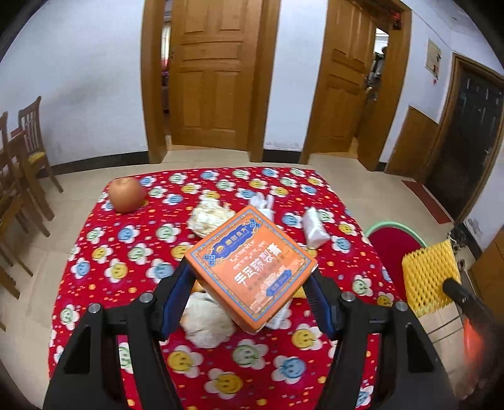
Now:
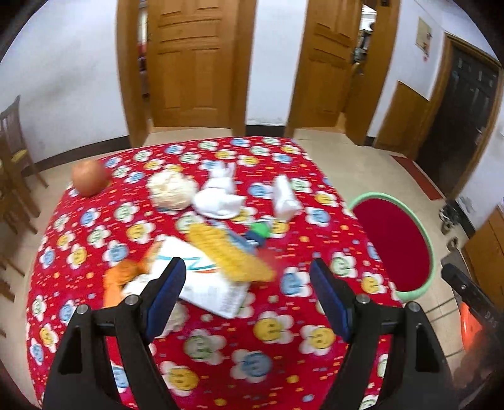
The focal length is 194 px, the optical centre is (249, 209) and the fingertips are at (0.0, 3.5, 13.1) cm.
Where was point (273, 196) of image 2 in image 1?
[304, 226]
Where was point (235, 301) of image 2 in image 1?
[277, 315]
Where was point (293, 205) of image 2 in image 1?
[323, 235]
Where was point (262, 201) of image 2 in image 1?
[294, 229]
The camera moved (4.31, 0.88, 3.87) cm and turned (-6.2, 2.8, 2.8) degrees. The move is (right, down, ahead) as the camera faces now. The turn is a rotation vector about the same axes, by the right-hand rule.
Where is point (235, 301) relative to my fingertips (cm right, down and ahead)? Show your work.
Same point in image 1: (277, 315)
Lens distortion: too large to triangulate
Estimated depth ≈ 16.7 cm
Right of the camera ≈ -1.3 cm
Down from the camera ≈ 8.7 cm
From the fingertips = (right, down, depth) - fingertips = (-1.3, 8.7, 16.7) - (0.0, 3.5, 13.1) = (-1.3, 5.2, 3.6) cm
Between the fingers? no
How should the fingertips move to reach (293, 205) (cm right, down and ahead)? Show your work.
Same point in image 1: (323, 235)
Lens distortion: too large to triangulate
Estimated depth ≈ 25.1 cm
Right of the camera = (x - centre x) * depth / focal length = (293 - 249) * 25.1 / 194 = 5.7 cm
Down from the camera = (y - centre y) * depth / focal length = (205 - 209) * 25.1 / 194 = -0.5 cm
From the fingertips = (right, down, depth) - fingertips = (5.7, -0.5, 25.1) - (0.0, 3.5, 13.1) = (5.7, -4.0, 12.0) cm
Between the fingers? no
